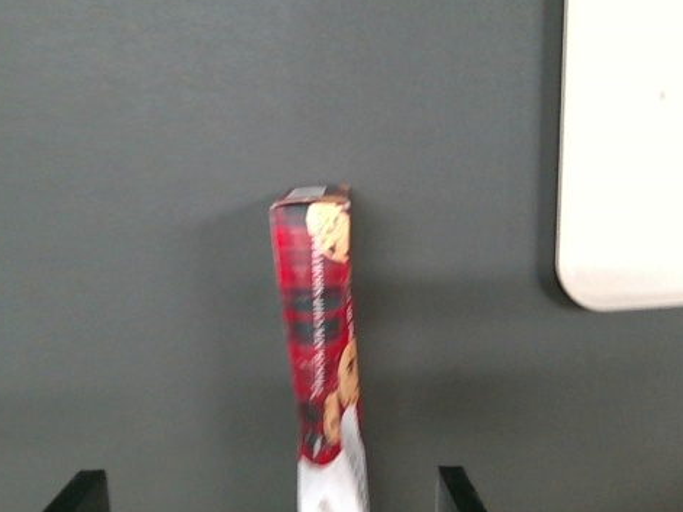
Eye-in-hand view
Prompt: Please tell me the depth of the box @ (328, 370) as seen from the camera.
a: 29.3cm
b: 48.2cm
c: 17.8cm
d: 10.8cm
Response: a: 29.3cm

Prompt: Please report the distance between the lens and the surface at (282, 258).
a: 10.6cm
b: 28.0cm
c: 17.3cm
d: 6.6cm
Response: b: 28.0cm

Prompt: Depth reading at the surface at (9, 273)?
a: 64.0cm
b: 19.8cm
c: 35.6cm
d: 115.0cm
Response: c: 35.6cm

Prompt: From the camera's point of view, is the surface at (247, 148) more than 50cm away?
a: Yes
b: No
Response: b: No

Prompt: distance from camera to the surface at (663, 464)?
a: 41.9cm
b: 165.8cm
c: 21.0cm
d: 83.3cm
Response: a: 41.9cm

